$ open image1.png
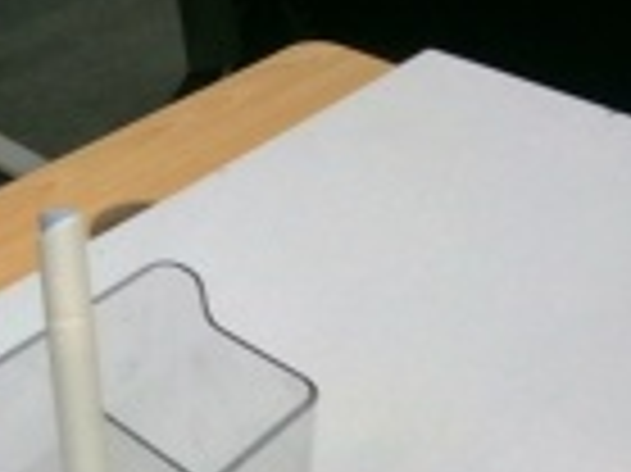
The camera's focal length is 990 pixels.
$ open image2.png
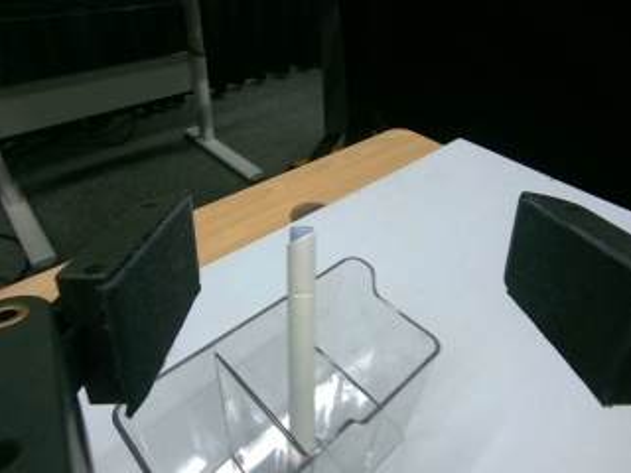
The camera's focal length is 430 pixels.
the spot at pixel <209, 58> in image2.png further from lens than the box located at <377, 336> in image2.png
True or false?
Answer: true
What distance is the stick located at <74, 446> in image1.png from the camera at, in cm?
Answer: I'd say 24.1 cm.
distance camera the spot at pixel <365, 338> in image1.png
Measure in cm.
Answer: Estimated at 42.1 cm.
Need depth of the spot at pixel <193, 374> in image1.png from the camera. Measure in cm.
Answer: The spot at pixel <193, 374> in image1.png sits about 29.4 cm away.
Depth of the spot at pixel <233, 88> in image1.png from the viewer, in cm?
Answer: I'd say 64.6 cm.
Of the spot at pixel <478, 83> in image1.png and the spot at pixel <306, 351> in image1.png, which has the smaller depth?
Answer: The spot at pixel <306, 351> in image1.png, it seems.
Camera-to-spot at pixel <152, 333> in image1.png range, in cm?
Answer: The spot at pixel <152, 333> in image1.png sits about 28.7 cm away.
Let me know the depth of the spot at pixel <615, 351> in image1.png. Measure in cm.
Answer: About 41.9 cm from the camera.
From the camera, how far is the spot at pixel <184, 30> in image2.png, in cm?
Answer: Around 198.3 cm.
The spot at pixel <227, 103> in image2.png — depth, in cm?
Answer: 224.9 cm.
